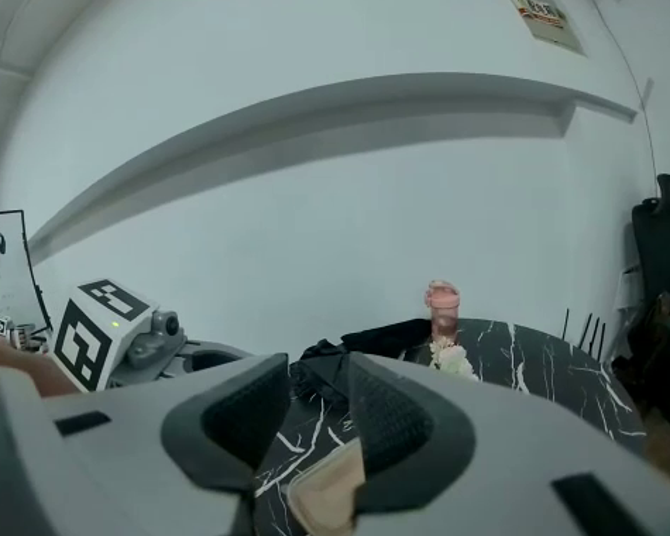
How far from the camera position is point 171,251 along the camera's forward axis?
72.2 centimetres

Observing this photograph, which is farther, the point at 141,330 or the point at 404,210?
the point at 404,210

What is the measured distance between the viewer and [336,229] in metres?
0.68

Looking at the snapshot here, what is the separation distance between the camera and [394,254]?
69.2 cm

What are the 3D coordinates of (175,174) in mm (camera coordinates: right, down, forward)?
(-615, -358, 652)

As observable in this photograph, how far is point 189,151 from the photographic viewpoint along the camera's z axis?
0.61 metres

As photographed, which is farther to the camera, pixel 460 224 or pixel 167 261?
pixel 167 261

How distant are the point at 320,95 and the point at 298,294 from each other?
0.63 m

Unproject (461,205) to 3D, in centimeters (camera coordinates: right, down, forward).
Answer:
(42.8, -20.3, 64.8)

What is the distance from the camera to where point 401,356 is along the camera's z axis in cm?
56.7

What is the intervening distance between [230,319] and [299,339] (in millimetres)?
282

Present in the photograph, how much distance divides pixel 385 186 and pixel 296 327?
0.58 meters

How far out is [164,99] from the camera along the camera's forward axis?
447 mm

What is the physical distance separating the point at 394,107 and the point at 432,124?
139 mm

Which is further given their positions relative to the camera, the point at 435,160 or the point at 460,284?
the point at 460,284

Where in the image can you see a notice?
[542,2]

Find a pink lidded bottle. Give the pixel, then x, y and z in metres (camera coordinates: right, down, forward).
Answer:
[443,305], at (0.291, 0.102, 0.545)

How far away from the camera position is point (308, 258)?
70.4 centimetres

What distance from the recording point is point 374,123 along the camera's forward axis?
1.969 ft
